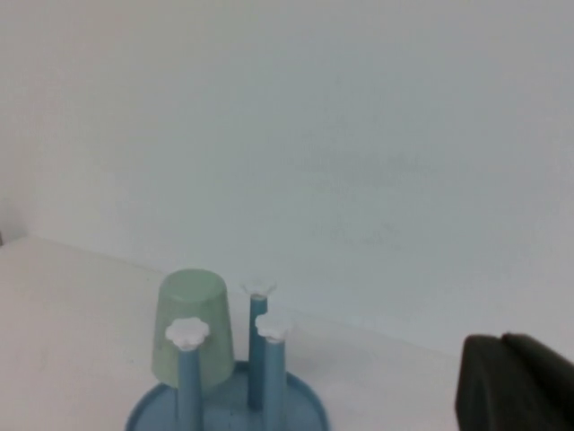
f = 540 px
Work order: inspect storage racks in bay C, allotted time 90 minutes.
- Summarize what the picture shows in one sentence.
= A blue stand with upright white-tipped posts holds an upside-down cup on a pale surface in front of a plain wall, with part of a dark gripper at the lower right.
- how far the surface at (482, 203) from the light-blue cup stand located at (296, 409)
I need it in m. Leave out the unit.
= 0.257
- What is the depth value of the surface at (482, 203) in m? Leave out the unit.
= 0.510
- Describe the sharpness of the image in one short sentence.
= The image looks slightly soft and low in fine detail.
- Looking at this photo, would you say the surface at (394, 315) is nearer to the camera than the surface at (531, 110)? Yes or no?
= No.
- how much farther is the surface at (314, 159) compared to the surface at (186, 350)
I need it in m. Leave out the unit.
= 0.183
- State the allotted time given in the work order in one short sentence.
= The allotted time is 90 minutes.
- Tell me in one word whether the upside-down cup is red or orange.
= Green
